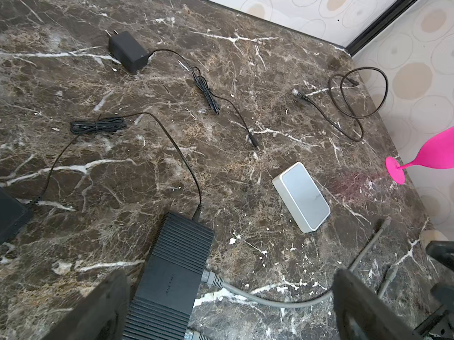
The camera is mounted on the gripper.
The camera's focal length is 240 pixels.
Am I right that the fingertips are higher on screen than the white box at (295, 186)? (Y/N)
N.

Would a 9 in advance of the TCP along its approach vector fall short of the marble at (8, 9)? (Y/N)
Y.

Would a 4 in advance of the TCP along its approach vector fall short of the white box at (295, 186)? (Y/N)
Y.

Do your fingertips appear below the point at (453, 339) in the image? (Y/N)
N.

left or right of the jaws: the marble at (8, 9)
Left.

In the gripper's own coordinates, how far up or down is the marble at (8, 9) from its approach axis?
4.1 in up.

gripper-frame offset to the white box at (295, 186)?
4.7 in right / 5.9 in down / 11.0 in forward.

